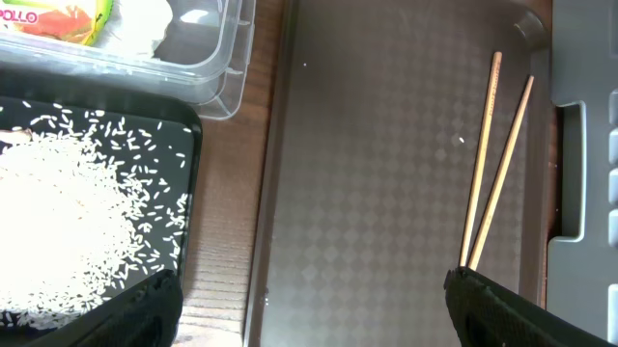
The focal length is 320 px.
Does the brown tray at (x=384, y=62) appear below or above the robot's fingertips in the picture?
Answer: above
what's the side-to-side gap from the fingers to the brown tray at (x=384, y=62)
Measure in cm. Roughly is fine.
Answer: 7 cm to the right
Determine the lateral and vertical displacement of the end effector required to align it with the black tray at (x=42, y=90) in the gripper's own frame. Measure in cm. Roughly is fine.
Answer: 20 cm to the left / 3 cm up
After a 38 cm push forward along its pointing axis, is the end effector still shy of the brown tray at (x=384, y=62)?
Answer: no
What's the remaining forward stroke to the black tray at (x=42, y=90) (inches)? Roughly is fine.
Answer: approximately 6 in
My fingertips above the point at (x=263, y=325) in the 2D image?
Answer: yes
